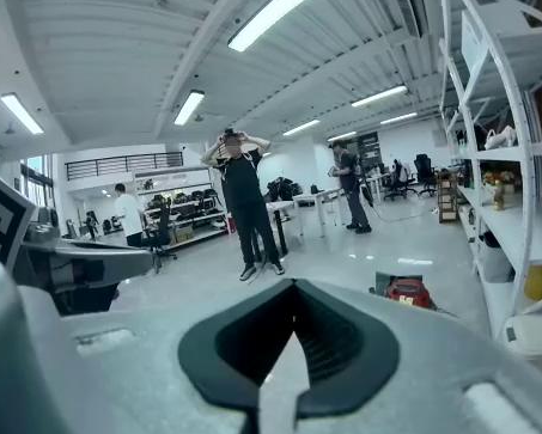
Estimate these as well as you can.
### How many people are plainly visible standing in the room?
Three people.

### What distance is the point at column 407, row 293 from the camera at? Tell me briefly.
0.68 metres.

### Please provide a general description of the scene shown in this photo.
The photo shows a bright, spacious workshop or office with a glossy pale floor, a white ceiling and long ceiling lights. People are standing among desks, office chairs and shelving, and one in dark clothing faces the camera with both hands raised to the head. A gripper with dark jaws occupies the foreground, and a red and black object rests on the floor beyond it.

